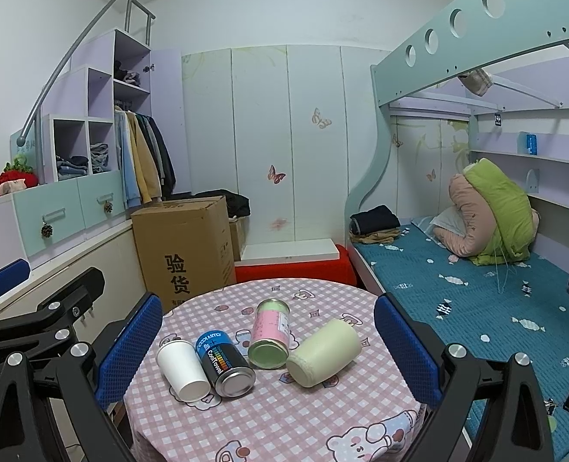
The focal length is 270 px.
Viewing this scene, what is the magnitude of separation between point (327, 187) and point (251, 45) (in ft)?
3.886

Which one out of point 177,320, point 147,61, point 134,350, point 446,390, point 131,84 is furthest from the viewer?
point 147,61

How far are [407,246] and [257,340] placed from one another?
4.712 feet

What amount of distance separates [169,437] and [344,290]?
1.690 feet

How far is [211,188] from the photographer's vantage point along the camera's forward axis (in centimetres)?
184.9

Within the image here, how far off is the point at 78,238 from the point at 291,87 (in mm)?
1596

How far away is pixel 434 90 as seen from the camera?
162.6 cm

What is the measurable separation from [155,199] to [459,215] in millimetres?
1893

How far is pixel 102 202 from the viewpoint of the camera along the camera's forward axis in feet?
3.587

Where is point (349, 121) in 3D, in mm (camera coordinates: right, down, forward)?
(465, -767, 1740)

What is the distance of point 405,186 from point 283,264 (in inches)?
42.73

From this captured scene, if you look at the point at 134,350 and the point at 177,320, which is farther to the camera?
the point at 177,320

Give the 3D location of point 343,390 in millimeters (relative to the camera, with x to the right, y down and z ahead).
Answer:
(95, 245, 352)

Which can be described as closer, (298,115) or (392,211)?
(298,115)

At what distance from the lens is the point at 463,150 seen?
177.1 centimetres

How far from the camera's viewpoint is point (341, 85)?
1663 millimetres

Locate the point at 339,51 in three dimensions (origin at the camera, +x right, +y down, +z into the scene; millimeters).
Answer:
(425, -1290, 1589)

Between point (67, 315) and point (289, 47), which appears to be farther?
point (289, 47)

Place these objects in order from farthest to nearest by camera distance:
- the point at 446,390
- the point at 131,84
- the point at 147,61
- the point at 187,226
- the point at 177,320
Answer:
the point at 147,61 > the point at 131,84 > the point at 187,226 > the point at 177,320 > the point at 446,390

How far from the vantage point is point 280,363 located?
40.7 centimetres

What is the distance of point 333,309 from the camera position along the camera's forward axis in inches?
22.73

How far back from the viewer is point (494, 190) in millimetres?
1191

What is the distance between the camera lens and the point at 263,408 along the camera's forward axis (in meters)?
0.328
